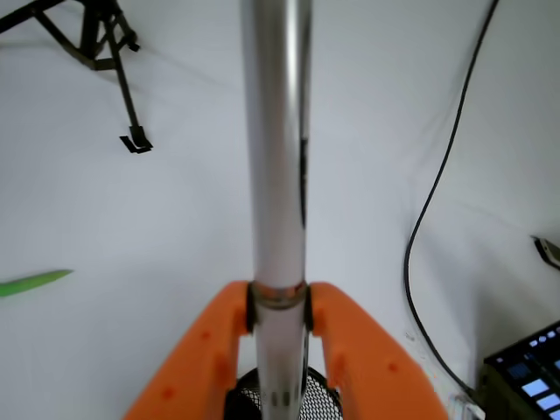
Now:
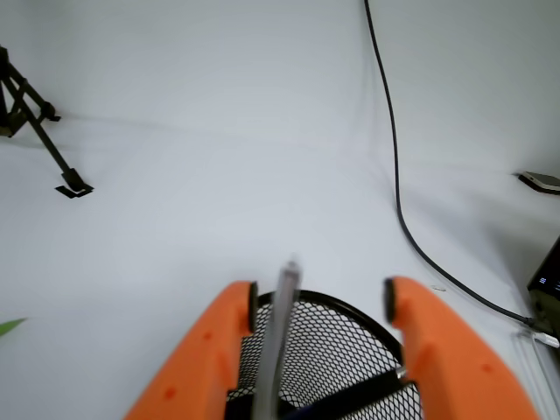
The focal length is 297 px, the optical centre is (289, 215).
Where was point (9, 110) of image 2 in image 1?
[98, 40]
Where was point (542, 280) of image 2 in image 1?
[500, 360]
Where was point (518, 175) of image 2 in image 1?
[535, 239]
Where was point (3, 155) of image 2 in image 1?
[79, 81]
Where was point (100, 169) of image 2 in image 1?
[162, 124]
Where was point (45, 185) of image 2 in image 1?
[112, 131]
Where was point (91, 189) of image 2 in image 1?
[150, 147]
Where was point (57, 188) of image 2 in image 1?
[121, 137]
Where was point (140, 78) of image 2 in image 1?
[223, 35]
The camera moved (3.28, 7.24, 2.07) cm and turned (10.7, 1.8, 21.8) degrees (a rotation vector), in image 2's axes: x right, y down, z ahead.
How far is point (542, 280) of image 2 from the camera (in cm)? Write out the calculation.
Same point in image 1: (500, 360)
Lens distortion: small
Without the rotation = (500, 360) rotated by (-10.7, -1.8, -21.8) degrees = (555, 332)
Parallax in y = 332 - 280 = 52 px
Pixels from centre = 332 - 215 = 117 px
Depth = (focal length * move down - pixels from centre * move ahead) / parallax = (297 * 7.24 - 117 * 2.07) / 52 = (2150.28 - 242.19) / 52 = 1908.09 / 52 = 36.7 cm
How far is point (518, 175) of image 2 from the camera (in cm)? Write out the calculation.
Same point in image 1: (535, 239)
Lens distortion: small
Without the rotation = (535, 239) rotated by (-10.7, -1.8, -21.8) degrees = (522, 203)
Parallax in y = 203 - 175 = 28 px
Pixels from centre = 203 - 215 = -12 px
Depth = (focal length * move down - pixels from centre * move ahead) / parallax = (297 * 7.24 - (-12) * 2.07) / 28 = (2150.28 - (-24.84)) / 28 = 2175.12 / 28 = 77.7 cm
